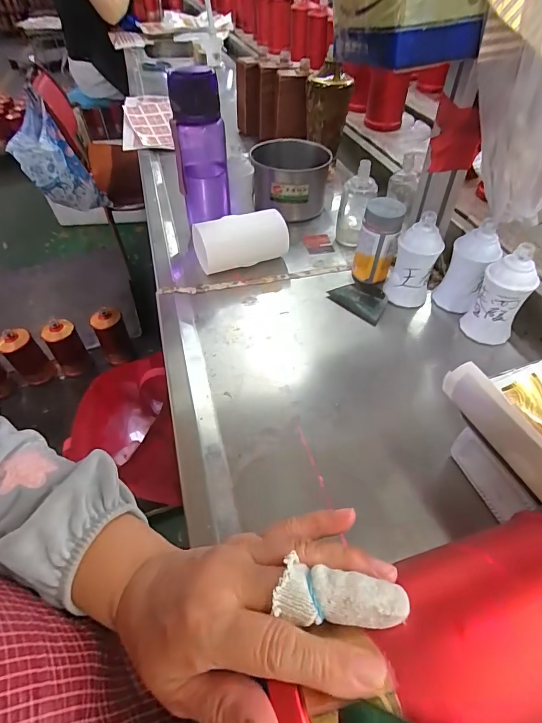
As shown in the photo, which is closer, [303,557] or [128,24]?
[303,557]

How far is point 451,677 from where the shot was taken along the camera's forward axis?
17.0 centimetres

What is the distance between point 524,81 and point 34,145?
1166 mm

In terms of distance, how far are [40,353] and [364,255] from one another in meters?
1.03

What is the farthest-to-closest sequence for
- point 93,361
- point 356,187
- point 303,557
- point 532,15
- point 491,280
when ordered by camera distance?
point 93,361
point 356,187
point 491,280
point 532,15
point 303,557

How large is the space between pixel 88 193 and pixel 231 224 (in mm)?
910

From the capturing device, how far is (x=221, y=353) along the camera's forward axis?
47.0 cm

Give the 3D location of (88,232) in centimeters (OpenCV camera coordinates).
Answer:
(-93.3, -66.0, 199.0)

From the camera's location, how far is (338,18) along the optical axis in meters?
0.39

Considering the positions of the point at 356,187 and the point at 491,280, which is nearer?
the point at 491,280

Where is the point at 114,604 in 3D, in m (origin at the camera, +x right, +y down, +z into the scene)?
(-0.090, 0.140, 0.224)

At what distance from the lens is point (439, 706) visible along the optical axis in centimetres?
16.5

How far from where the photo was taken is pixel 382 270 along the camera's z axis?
0.55 meters

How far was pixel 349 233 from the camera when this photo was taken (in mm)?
632

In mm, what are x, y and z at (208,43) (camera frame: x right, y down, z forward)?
(-226, -1154, 1414)

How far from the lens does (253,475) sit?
394mm

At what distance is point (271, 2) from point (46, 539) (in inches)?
76.16

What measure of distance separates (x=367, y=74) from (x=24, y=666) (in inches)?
41.53

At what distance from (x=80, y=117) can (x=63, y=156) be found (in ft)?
1.56

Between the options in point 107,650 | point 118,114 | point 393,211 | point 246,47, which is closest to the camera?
point 107,650

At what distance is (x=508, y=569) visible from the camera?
0.19 meters

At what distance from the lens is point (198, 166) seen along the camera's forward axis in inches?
22.91

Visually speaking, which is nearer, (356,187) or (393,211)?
(393,211)
